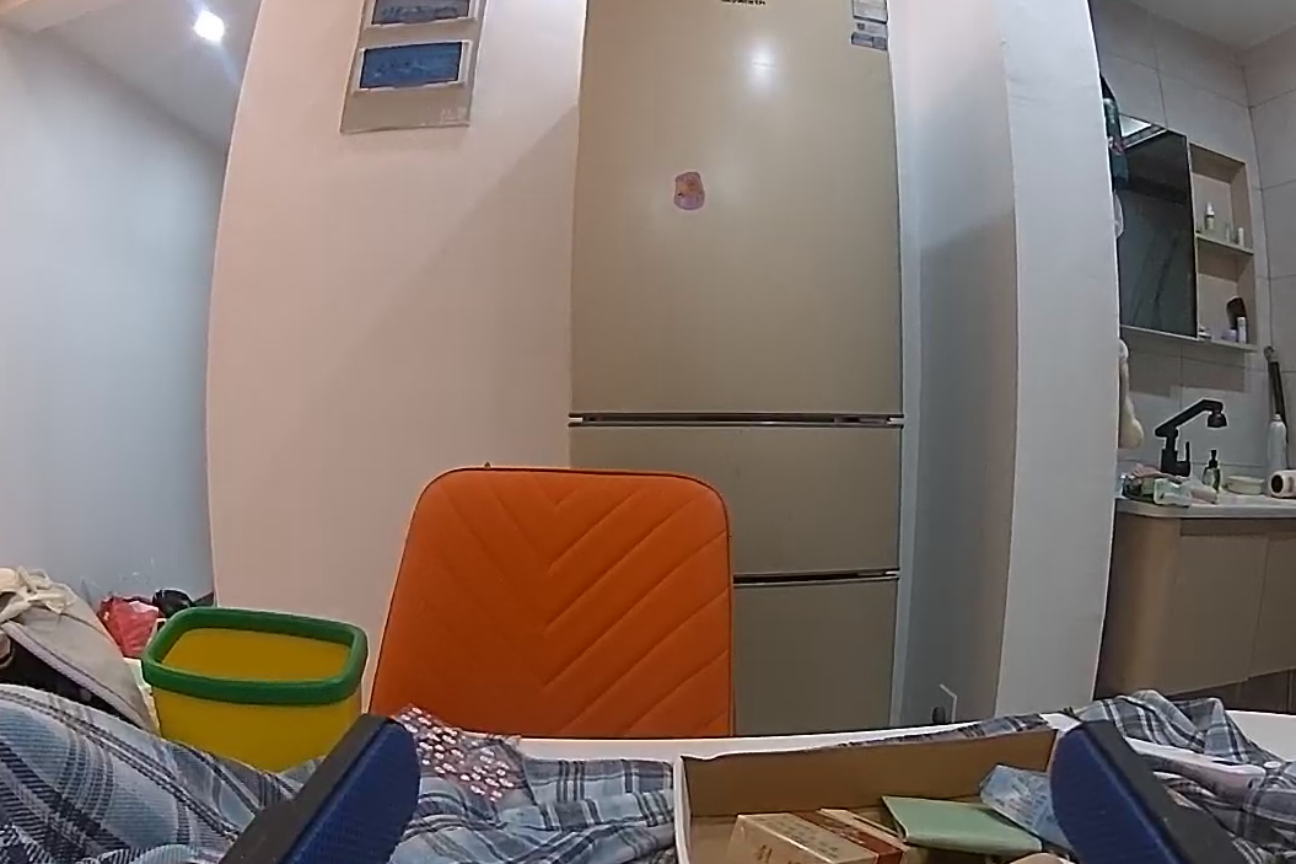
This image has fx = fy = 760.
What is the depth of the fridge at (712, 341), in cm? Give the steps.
Actual size ≈ 51.6 cm
Endpoints: (570, 338), (902, 345)
Size in the image = √((902 - 570)² + (345 - 338)²) = 332 px
Depth = focal length × actual size / size in the image = 760 × 51.6 / 332 = 118.1 cm
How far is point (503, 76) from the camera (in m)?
1.482
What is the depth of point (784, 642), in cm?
117.7
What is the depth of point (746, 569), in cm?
115.7
